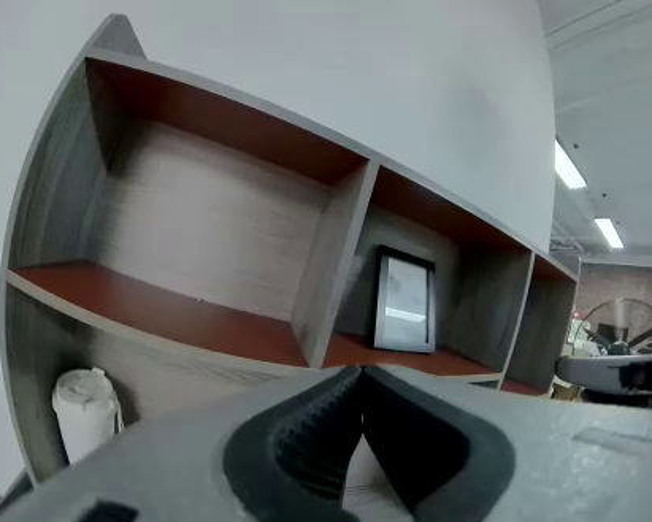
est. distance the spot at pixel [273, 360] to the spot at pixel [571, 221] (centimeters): 455
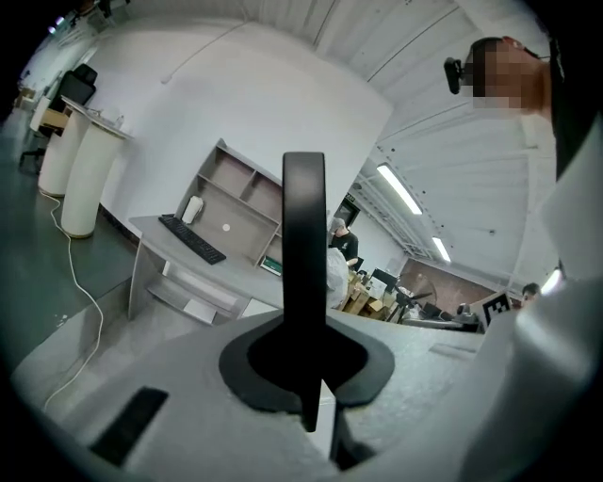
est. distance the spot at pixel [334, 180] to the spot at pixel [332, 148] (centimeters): 27
